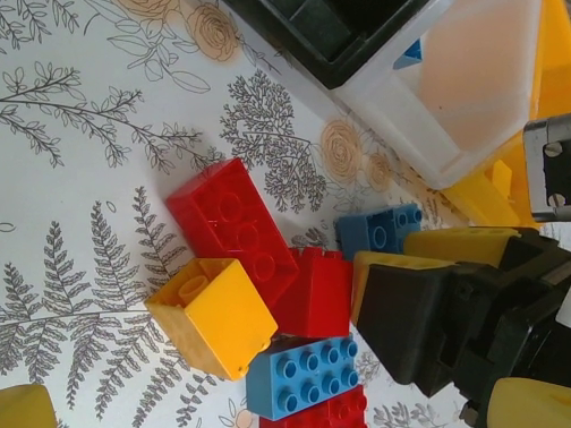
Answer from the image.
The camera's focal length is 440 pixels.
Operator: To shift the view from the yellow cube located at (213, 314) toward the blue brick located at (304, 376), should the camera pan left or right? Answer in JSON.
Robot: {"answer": "right"}
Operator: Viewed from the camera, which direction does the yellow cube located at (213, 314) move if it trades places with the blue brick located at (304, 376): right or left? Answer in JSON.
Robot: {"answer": "right"}
